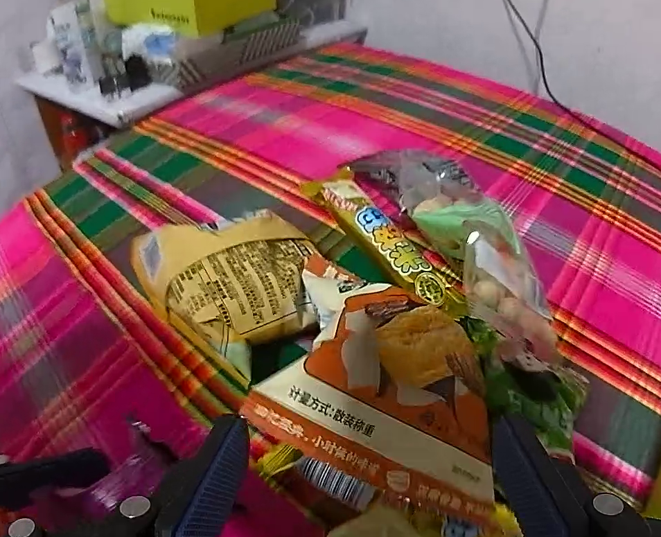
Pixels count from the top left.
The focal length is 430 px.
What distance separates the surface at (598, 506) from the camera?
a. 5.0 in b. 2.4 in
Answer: b
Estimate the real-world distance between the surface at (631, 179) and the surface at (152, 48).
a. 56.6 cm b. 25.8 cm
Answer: a
